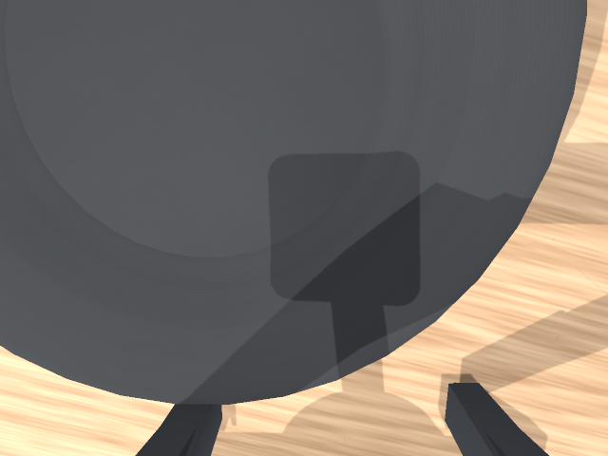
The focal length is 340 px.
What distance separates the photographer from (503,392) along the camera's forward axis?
0.128 meters

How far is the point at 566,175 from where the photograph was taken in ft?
0.356

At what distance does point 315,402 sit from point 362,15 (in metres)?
0.133

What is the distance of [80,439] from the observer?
13.8 cm

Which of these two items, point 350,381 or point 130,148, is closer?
point 130,148

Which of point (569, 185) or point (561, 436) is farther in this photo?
point (561, 436)

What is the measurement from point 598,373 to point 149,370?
0.521ft

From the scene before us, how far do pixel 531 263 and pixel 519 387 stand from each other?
0.161 feet

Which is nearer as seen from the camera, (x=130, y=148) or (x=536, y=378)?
(x=130, y=148)

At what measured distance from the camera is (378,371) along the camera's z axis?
12.7 cm

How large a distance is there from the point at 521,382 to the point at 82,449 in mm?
176

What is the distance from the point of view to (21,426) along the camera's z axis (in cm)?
13.7

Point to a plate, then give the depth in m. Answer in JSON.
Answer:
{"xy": [262, 180], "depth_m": 0.107}

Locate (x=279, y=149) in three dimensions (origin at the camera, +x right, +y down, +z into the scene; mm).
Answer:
(-7, -24, 105)

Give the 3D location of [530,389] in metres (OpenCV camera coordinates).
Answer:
(0.085, 0.061, 0.127)

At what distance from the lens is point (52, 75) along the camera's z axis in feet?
0.332

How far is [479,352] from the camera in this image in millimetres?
124

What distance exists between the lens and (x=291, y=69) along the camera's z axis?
99 mm
